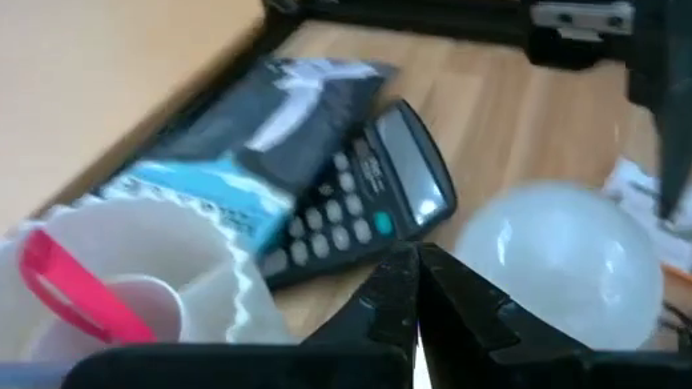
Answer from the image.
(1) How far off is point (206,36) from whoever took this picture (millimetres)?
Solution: Roughly 530 millimetres.
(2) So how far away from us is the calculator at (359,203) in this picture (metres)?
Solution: Roughly 0.282 metres.
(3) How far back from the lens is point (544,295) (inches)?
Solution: Roughly 4.6 inches.
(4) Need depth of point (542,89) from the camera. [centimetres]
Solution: Roughly 37.9 centimetres.
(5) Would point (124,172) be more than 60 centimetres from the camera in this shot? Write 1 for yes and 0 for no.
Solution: 0
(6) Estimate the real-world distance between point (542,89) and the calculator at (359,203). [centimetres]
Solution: Roughly 21.8 centimetres.
